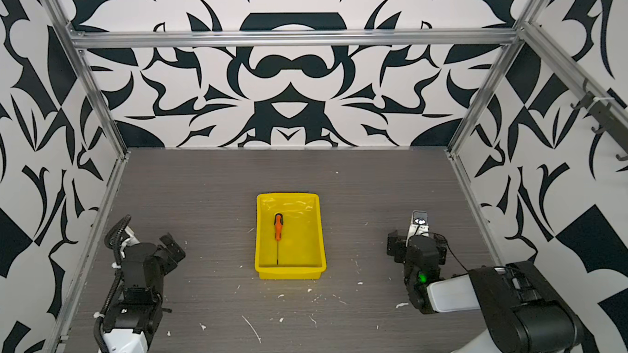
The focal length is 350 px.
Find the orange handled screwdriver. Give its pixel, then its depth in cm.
(278, 221), 101.9 cm
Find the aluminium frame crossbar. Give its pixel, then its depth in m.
(74, 38), 0.933 m
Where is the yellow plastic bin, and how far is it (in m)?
(289, 242), 0.996 m
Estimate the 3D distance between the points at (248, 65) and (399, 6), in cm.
43.6
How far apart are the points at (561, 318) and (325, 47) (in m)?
0.81
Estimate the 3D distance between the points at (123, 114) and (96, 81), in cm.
13.0
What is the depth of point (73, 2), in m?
0.90
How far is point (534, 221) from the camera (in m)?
0.90
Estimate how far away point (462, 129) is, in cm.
119.5
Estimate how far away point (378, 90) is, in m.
1.11
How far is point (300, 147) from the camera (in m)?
1.26
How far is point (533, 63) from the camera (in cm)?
89.1
